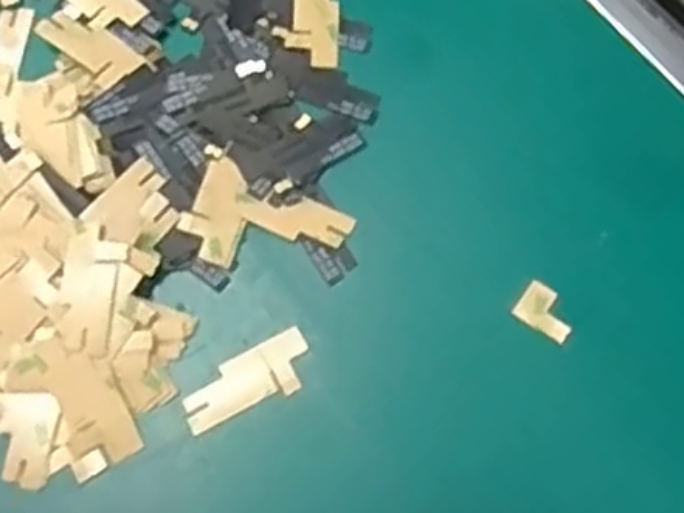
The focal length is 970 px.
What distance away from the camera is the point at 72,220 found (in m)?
0.305

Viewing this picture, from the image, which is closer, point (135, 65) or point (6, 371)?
point (6, 371)

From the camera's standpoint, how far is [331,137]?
0.319m

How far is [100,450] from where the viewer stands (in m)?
0.292

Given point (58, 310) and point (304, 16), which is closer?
point (58, 310)

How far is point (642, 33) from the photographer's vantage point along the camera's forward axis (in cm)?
33.2

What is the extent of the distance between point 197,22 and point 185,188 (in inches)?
2.48

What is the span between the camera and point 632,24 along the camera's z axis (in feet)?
1.091

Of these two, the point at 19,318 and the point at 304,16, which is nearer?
the point at 19,318

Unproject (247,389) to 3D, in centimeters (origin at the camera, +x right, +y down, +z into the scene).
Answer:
(-2.8, 4.0, 29.8)

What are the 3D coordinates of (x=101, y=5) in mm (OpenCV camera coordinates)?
(-82, -86, 335)

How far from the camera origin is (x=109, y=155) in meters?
0.316

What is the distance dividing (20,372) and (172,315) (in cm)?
4.6

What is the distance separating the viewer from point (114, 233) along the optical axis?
30.4cm

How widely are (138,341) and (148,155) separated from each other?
61mm

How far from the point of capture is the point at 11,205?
307mm

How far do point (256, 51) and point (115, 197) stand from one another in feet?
0.227

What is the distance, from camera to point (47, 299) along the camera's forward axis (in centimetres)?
30.1

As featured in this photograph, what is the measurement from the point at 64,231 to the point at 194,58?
0.075 meters

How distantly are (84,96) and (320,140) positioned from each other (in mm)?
78

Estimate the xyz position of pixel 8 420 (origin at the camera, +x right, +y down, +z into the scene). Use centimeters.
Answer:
(-9.7, 4.7, 29.5)
